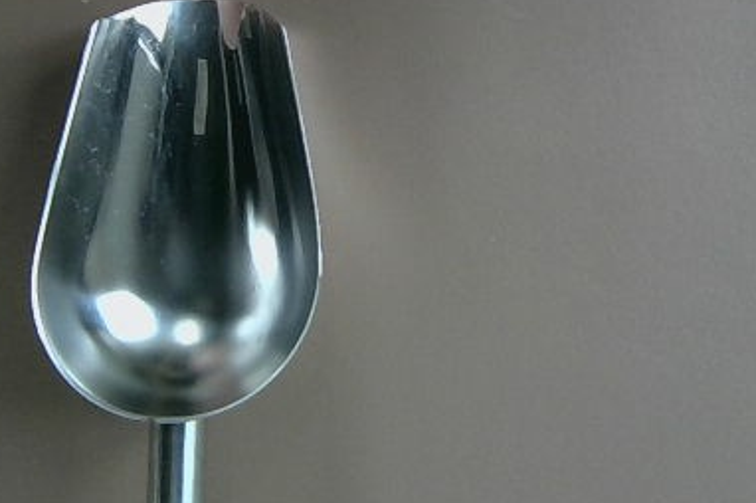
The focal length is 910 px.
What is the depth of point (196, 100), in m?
0.329
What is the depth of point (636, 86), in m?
0.340
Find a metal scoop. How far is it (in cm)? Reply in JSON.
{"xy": [179, 258], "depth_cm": 31.9}
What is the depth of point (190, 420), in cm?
30.9
